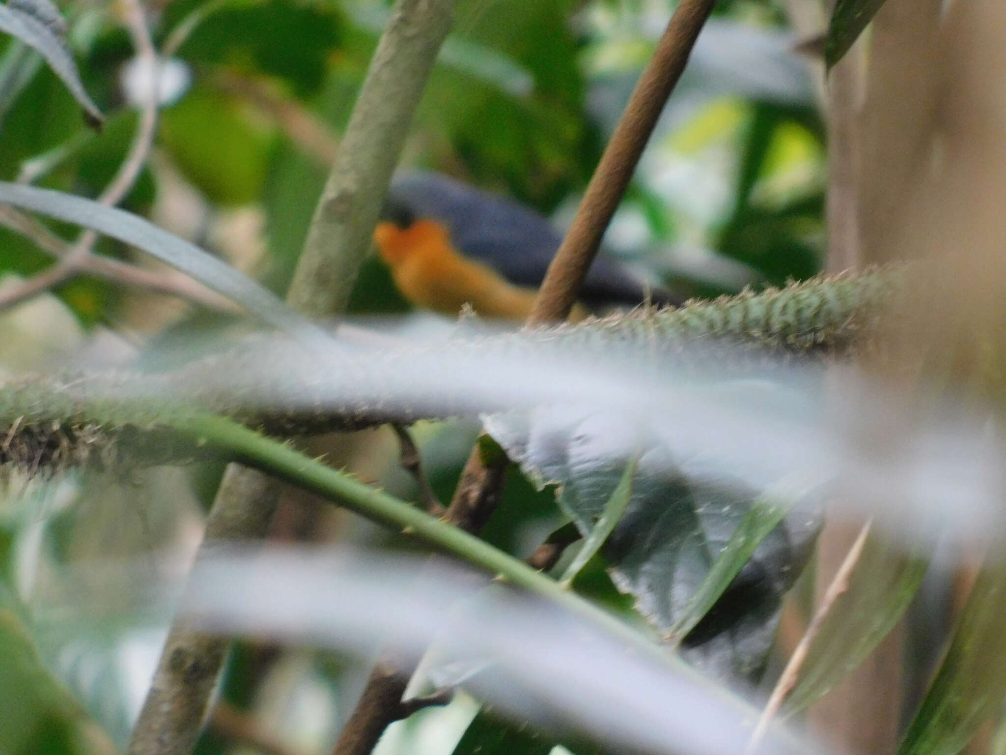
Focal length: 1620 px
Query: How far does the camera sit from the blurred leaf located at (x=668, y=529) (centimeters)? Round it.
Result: 61 cm.
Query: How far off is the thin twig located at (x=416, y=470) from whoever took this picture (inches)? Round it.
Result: 25 in.
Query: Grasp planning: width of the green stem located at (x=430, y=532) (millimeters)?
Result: 9 mm.
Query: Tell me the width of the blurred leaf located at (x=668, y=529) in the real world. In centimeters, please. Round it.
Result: 9 cm.
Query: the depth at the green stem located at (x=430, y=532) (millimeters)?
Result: 593 mm.
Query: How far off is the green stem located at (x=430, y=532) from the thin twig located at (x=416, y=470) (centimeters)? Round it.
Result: 5 cm.
